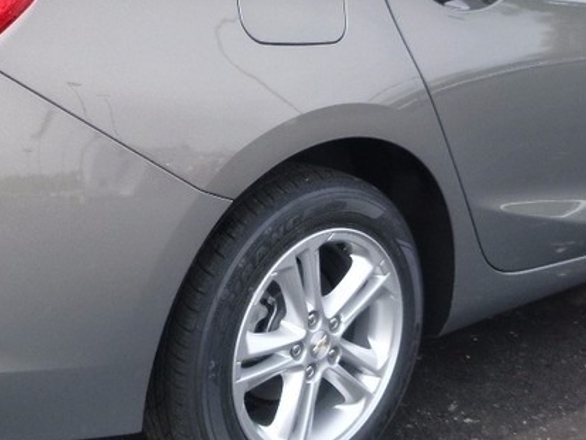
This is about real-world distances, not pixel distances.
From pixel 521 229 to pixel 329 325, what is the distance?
0.64 metres

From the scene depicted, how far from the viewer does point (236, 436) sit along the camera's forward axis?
2361 mm

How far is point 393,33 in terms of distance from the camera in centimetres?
245

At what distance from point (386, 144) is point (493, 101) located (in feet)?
1.09

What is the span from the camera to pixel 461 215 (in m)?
2.70

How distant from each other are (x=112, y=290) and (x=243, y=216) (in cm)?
33

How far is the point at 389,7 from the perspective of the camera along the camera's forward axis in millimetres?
2455

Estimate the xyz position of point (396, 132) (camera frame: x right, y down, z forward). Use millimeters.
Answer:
(222, -189, 2468)

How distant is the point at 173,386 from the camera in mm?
2255

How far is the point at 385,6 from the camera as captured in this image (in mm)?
2449

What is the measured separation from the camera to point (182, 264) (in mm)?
2154

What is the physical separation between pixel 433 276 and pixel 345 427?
443 millimetres

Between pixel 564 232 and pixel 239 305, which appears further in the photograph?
pixel 564 232

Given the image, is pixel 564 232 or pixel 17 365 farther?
pixel 564 232

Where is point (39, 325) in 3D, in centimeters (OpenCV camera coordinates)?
(-45, 19, 203)

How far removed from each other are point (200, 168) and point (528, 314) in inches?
74.8

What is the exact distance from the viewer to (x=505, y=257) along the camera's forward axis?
288 cm

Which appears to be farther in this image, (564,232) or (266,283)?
(564,232)

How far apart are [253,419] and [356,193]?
0.56 m

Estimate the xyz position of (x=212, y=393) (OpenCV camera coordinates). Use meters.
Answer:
(-0.16, 0.34, 2.29)

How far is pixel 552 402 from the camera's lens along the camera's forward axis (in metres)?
3.13
